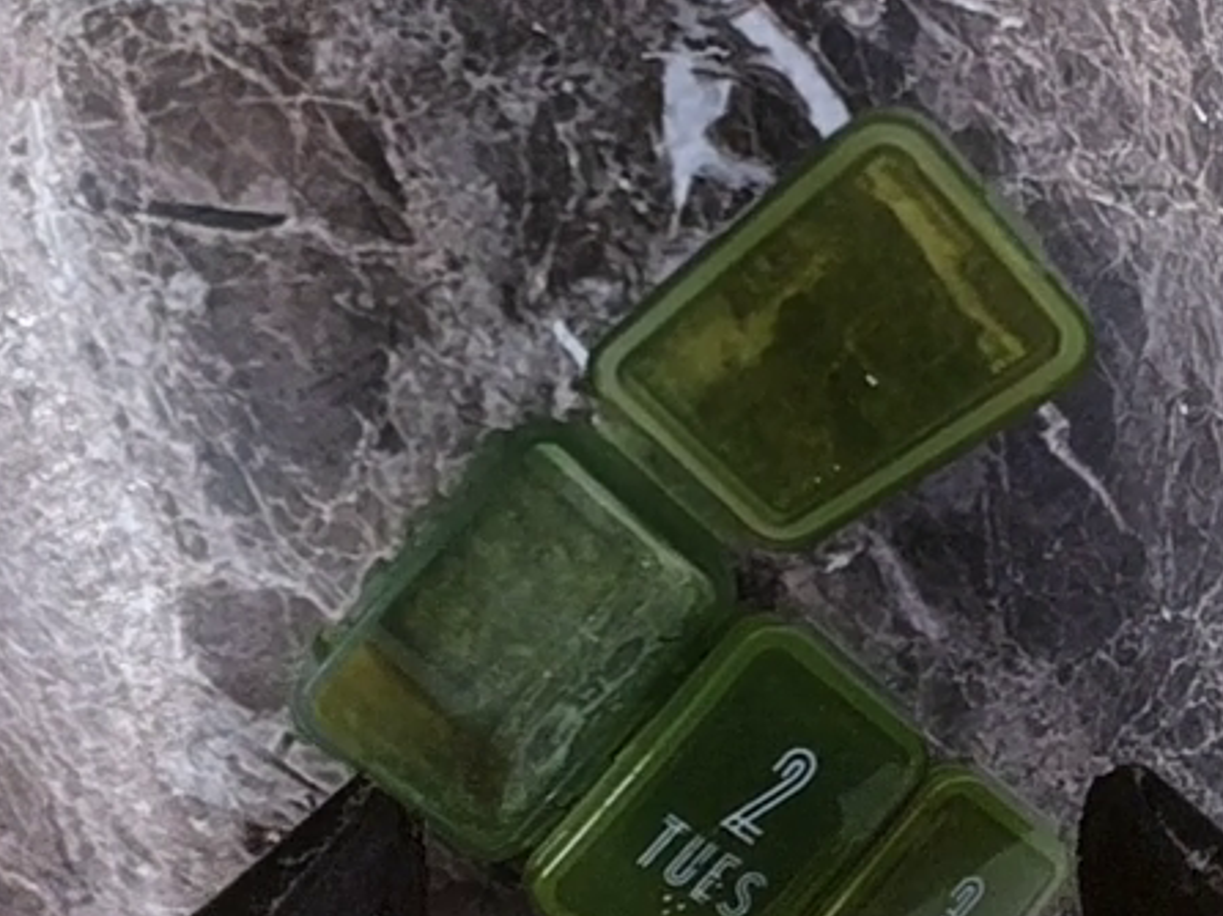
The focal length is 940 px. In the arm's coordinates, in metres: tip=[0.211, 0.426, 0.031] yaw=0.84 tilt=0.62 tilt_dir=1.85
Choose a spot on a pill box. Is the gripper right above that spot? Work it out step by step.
Pill box: at (695, 651)
Spot straight below the gripper: (753, 827)
Offset right in the picture: about -0.007 m
Offset up in the picture: about 0.022 m
Picture right, in the arm's axes = (cos(yaw), sin(yaw)) = (cos(0.84), sin(0.84)) = (0.667, 0.745)
Picture up, in the arm's axes = (-sin(yaw), cos(yaw)) = (-0.745, 0.667)
Move = offset right * picture right + offset up * picture up = -0.007 * (0.667, 0.745) + 0.022 * (-0.745, 0.667) = (-0.021, 0.009) m
Goal = tip + move = (0.211, 0.426) + (-0.021, 0.009) = (0.190, 0.435) m
Length of the move = sqrt((-0.021)^2 + 0.009^2) = 0.023 m
Lined up (within 0.02 m)? 0.023 >= 0.02, so no
